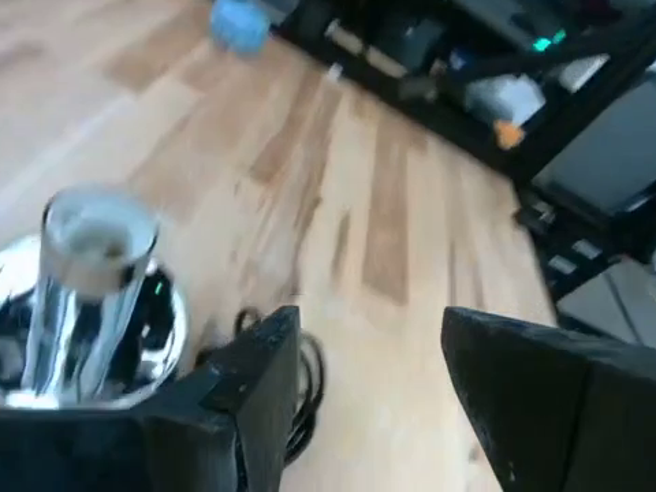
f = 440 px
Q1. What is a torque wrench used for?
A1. It is used to tighten a nut or bolt to a specific amount of turning force.

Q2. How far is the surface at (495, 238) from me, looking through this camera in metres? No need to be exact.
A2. 0.54 m.

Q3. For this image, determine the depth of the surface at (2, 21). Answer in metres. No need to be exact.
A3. 0.33 m.

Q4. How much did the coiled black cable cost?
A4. The photo can't show what the cable cost.

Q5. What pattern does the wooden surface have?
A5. It is made up of strips of lighter and darker brown wood laid side by side.

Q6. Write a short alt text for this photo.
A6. A blurry view past dark gripper fingers of a wooden surface with a clear cylinder, a black cable and some equipment along the far edge.

